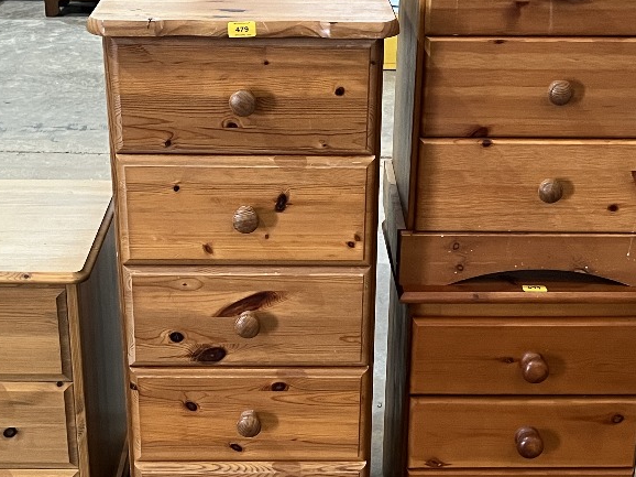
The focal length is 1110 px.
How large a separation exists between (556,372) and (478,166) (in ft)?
1.47

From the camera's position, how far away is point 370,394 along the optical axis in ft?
6.77

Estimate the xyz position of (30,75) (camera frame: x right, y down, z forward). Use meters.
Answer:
(-1.43, -0.81, 5.48)

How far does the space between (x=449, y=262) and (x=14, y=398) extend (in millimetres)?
833

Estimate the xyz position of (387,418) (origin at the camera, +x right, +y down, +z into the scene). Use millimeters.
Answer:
(156, 402, 2487)

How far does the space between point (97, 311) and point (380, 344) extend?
1.16 metres

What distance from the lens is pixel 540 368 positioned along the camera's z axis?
82.0 inches

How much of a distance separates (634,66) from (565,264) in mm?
380

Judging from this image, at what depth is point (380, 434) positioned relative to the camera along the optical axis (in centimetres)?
272

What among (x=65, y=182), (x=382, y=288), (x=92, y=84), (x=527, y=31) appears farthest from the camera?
(x=92, y=84)

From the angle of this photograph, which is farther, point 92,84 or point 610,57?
point 92,84

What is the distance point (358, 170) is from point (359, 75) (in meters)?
0.16

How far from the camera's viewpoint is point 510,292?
2043mm

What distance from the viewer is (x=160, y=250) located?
1880 millimetres

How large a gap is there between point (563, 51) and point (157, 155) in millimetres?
707

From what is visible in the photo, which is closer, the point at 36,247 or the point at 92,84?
the point at 36,247

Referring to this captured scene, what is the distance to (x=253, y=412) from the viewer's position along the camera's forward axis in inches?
79.4

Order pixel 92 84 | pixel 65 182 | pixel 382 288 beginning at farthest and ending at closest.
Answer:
1. pixel 92 84
2. pixel 382 288
3. pixel 65 182

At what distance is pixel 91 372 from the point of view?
2076 mm

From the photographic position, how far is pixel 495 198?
1994 millimetres

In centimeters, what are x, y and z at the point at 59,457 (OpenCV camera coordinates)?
(-49, 41, 207)

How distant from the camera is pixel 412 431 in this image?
2.16m

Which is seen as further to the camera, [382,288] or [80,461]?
[382,288]
